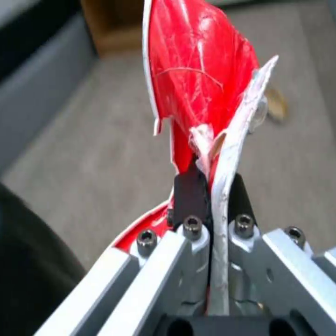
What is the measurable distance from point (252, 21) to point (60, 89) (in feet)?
2.984

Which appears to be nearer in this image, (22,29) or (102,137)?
(102,137)

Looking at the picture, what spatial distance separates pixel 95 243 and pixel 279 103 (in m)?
0.592

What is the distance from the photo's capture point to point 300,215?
18.23 inches

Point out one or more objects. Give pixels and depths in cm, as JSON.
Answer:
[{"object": "wrapper", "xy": [196, 80], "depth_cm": 13.2}]

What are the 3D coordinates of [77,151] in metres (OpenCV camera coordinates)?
(-0.302, -0.042, 0.783)

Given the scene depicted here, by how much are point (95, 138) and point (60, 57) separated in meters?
0.504

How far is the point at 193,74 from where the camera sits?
5.22 inches

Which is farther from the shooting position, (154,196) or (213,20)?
(154,196)

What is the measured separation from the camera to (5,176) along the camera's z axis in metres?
0.803

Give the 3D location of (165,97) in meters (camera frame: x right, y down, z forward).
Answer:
(-0.001, -0.033, 0.143)

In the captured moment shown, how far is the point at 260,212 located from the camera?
49.3 centimetres

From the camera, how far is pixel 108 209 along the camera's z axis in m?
0.608

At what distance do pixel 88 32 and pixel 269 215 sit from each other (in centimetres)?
118.7

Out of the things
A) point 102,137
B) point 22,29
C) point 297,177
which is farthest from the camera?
point 22,29

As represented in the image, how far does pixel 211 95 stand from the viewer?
0.131 meters

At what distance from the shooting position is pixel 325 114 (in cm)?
59.8

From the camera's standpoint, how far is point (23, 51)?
949 millimetres
